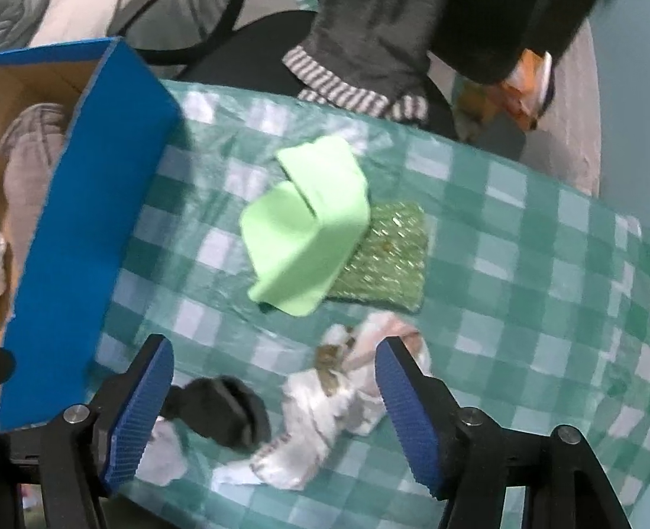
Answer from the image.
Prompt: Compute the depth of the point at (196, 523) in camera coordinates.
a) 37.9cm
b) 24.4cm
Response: b

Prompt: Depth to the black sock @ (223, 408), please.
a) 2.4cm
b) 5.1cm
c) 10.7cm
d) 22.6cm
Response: d

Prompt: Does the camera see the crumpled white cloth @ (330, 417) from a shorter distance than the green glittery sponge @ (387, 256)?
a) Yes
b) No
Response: a

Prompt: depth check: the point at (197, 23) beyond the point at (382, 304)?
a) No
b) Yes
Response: b

